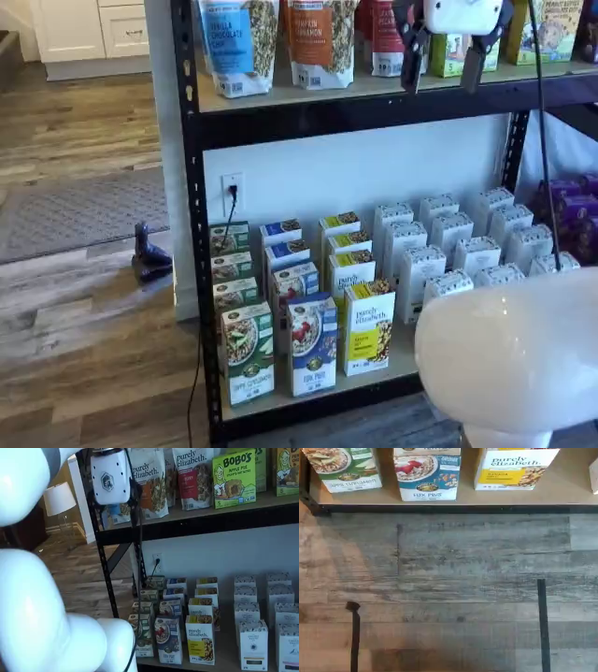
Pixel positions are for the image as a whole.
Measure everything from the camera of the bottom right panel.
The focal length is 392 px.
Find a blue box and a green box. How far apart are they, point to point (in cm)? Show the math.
Blue box: at (428, 468), depth ≈ 76.7 cm
Green box: at (344, 464), depth ≈ 79.3 cm
Offset in the image plane ≈ 16.9 cm
Depth offset = 79.3 - 76.7 = 2.6 cm
Distance = √(offset in the image plane² + depth offset²) = √(16.9² + 2.6²) = 17.1 cm
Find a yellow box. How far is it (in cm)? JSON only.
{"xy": [516, 461], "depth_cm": 75.8}
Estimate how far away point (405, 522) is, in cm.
99.9
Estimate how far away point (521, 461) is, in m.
0.755
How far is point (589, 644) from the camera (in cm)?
94.2
